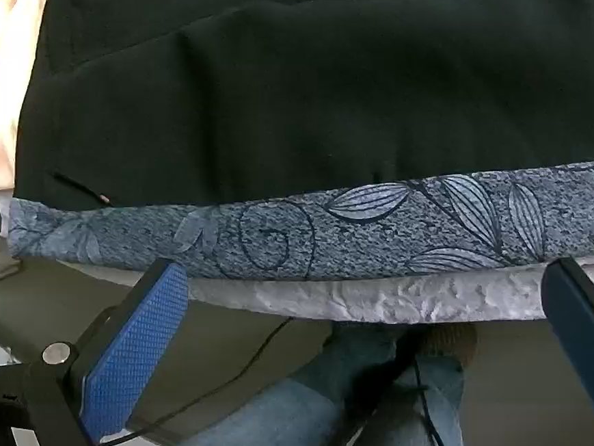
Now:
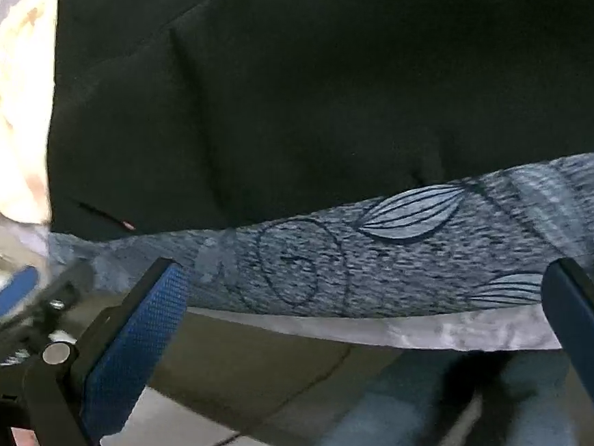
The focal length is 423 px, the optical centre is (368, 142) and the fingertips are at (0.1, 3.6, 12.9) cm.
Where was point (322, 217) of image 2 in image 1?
[298, 199]
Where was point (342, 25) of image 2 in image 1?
[338, 59]
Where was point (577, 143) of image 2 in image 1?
[493, 163]
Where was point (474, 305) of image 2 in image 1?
[412, 270]
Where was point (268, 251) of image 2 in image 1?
[248, 224]
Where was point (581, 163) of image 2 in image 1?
[493, 177]
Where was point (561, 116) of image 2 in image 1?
[484, 144]
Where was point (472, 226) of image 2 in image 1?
[413, 213]
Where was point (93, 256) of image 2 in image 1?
[60, 223]
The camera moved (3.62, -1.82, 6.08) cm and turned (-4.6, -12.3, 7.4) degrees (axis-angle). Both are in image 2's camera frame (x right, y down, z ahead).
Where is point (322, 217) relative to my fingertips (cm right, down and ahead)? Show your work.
Same point in image 1: (298, 199)
Lens distortion: small
With the camera's turn undone = (298, 199) rotated by (4.6, 12.3, -7.4) degrees = (395, 167)
Shift in x = 395 - 322 = 73 px
Pixels from centre = 395 - 368 = 27 px
Depth = (focal length * move right - pixels from centre * move ahead) / shift = (423 * 3.62 - 27 * 6.08) / 73 = (1531.26 - 164.16) / 73 = 1367.1 / 73 = 18.7 cm
Right of the camera = (x - centre x) * depth / focal length = (322 - 368) * 18.7 / 423 = -2.0 cm
Down from the camera = (y - centre y) * depth / focal length = (217 - 142) * 18.7 / 423 = 3.3 cm
Offset = (right, down, depth) - fingertips = (-2.0, 3.3, 18.7) - (0.1, 3.6, 12.9) = (-2.1, -0.3, 5.8) cm
Between the fingers? no
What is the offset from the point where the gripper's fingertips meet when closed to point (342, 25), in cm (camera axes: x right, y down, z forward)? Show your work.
Same point in image 1: (338, 59)
Lens distortion: small
With the camera's turn undone = (338, 59) rotated by (4.6, 12.3, -7.4) degrees = (416, 21)
Shift in x = 416 - 342 = 74 px
Pixels from centre = 416 - 368 = 48 px
Depth = (focal length * move right - pixels from centre * move ahead) / shift = (423 * 3.62 - 48 * 6.08) / 74 = (1531.26 - 291.84) / 74 = 1239.42 / 74 = 16.7 cm
Right of the camera: about -1.0 cm
Down from the camera: about -4.8 cm
Offset = (right, down, depth) - fingertips = (-1.0, -4.8, 16.7) - (0.1, 3.6, 12.9) = (-1.1, -8.4, 3.8) cm
Between the fingers? no
